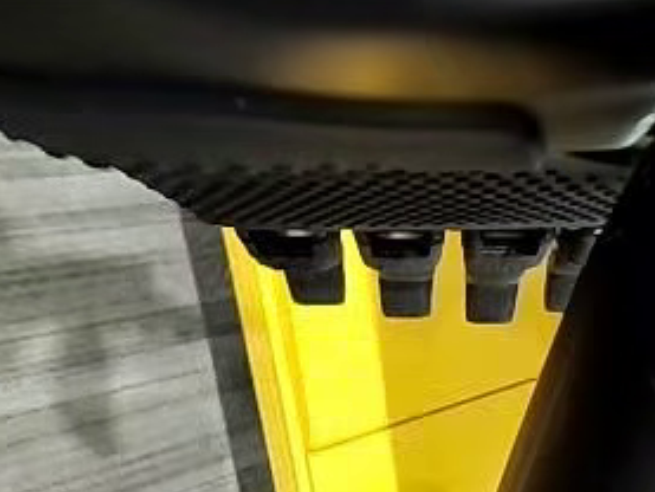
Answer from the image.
If I'm looking through this camera, how far away is the spot at 100,415? A rough figure will do. Tell me briefly.
About 70 centimetres from the camera.
how far is the spot at 225,72 from the spot at 327,171 in real life
A rough figure will do. Tell me briefly.
approx 2 centimetres
If I'm looking through this camera, how far away is the spot at 606,244? A rough figure will do. Tell me briefly.
It's about 6 centimetres away.
Which of the two, the spot at 13,292 or the spot at 98,136, is further from the camera? Tell me briefly.
The spot at 13,292 is further away.
